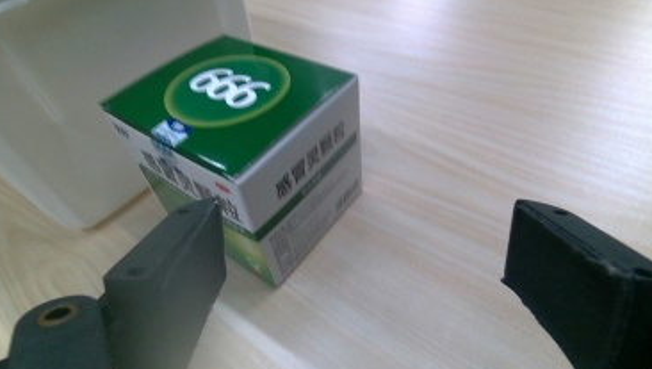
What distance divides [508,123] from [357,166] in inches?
4.67

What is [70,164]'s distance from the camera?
0.618 feet

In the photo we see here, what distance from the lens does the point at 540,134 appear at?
244 millimetres

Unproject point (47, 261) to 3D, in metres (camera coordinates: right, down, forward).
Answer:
(-0.148, 0.041, 0.206)

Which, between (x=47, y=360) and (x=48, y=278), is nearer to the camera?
(x=47, y=360)

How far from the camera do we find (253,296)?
7.33 inches

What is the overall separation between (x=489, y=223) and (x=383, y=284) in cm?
6.6

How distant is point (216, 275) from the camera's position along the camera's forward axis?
0.298 feet

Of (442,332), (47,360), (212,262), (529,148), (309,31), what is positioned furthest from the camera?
(309,31)

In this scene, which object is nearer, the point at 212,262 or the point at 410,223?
the point at 212,262

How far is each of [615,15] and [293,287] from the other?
0.363 meters

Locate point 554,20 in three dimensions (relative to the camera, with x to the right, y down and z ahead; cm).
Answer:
(20.0, -14.3, 33.8)

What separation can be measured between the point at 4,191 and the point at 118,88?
5.08 inches

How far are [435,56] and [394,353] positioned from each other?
24.2 centimetres

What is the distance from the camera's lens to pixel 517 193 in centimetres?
21.3

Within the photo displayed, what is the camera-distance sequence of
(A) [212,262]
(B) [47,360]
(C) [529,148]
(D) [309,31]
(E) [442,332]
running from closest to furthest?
(B) [47,360]
(A) [212,262]
(E) [442,332]
(C) [529,148]
(D) [309,31]

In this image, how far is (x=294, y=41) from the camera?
14.01 inches

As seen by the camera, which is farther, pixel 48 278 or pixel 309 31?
pixel 309 31

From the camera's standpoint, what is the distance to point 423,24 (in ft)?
1.165

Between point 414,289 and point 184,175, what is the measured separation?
4.48 inches

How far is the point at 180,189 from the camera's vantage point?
0.168m

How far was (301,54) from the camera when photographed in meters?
0.340

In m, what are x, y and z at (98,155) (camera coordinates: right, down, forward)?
(-0.116, -0.015, 0.199)
